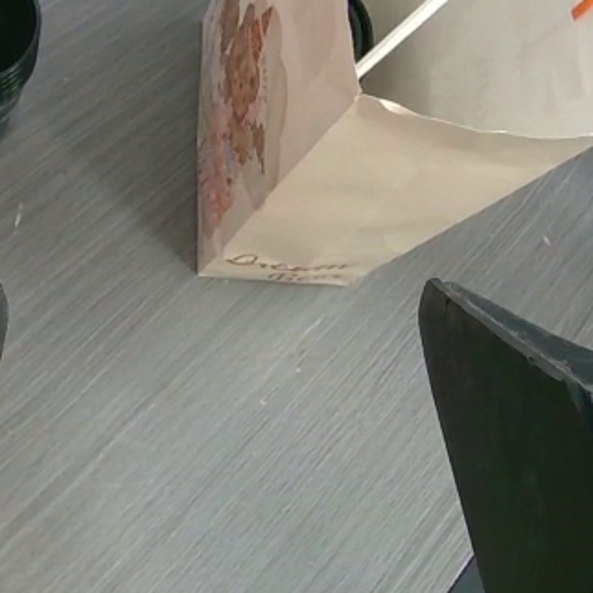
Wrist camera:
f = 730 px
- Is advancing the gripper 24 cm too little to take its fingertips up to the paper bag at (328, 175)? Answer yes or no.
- no
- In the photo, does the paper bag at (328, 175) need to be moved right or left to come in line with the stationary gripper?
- left
